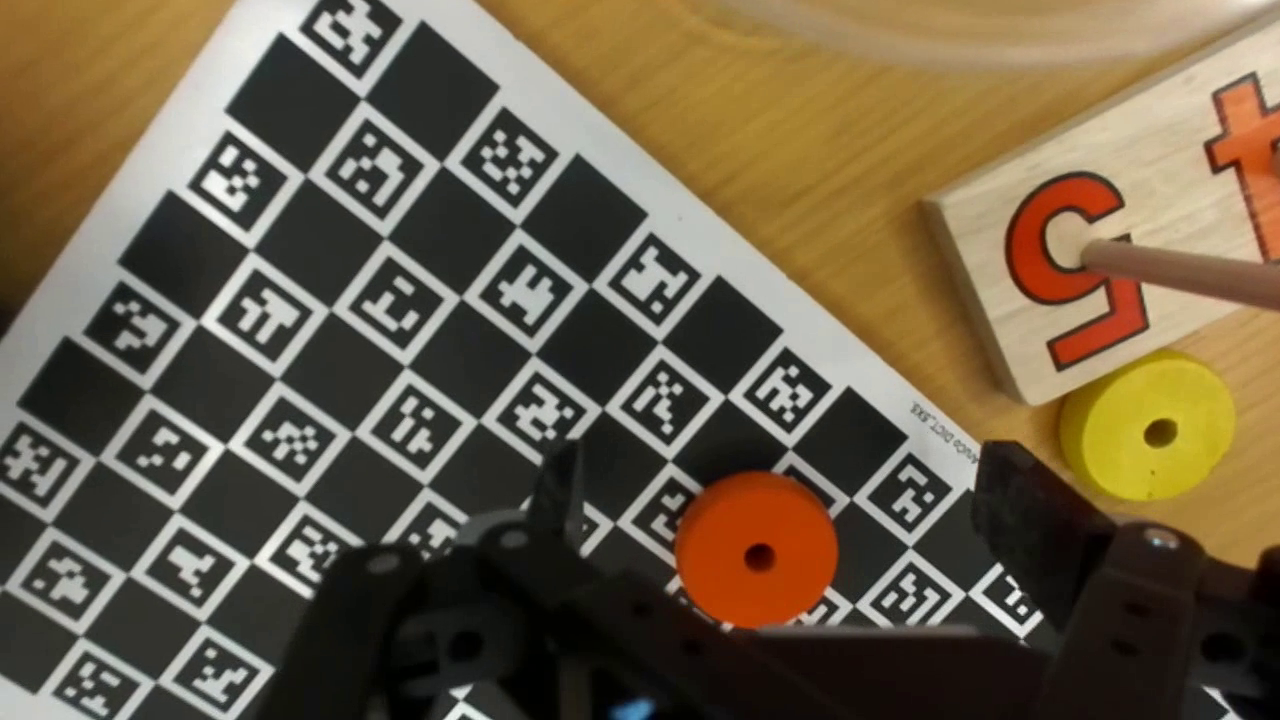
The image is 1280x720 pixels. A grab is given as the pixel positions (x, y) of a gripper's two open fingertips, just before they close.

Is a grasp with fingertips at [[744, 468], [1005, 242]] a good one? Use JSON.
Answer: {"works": false, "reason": "finger_hits_object"}

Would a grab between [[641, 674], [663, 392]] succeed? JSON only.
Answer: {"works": false, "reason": "slips"}

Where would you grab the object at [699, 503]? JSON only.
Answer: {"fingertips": [[637, 583], [869, 490]]}

